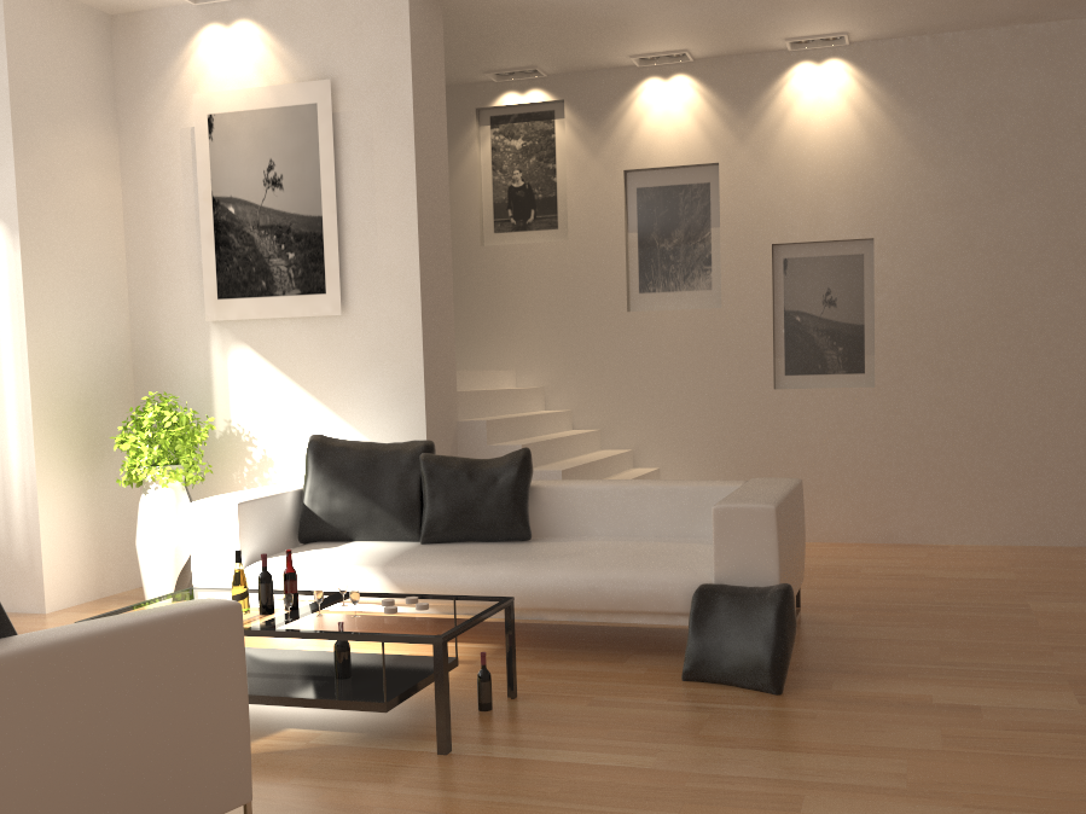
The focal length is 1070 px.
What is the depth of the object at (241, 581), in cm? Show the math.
Edge pixels: (238, 549), (243, 613)
True size ≈ 25.4 cm
Size in pixels = √((243 - 238)² + (613 - 549)²) = 64 px
Depth = focal length · true size / size in pixels = 1070 · 25.4 / 64 = 424.7 cm
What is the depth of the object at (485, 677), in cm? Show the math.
Edge pixels: (483, 651), (485, 711)
True size ≈ 24.0 cm
Size in pixels = √((485 - 483)² + (711 - 651)²) = 60 px
Depth = focal length · true size / size in pixels = 1070 · 24.0 / 60 = 428.0 cm
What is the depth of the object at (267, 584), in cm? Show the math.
Edge pixels: (264, 553), (266, 615)
True size ≈ 24.6 cm
Size in pixels = √((266 - 264)² + (615 - 553)²) = 62 px
Depth = focal length · true size / size in pixels = 1070 · 24.6 / 62 = 424.5 cm
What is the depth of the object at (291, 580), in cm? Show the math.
Edge pixels: (288, 549), (292, 611)
True size ≈ 24.9 cm
Size in pixels = √((292 - 288)² + (611 - 549)²) = 62 px
Depth = focal length · true size / size in pixels = 1070 · 24.9 / 62 = 429.7 cm
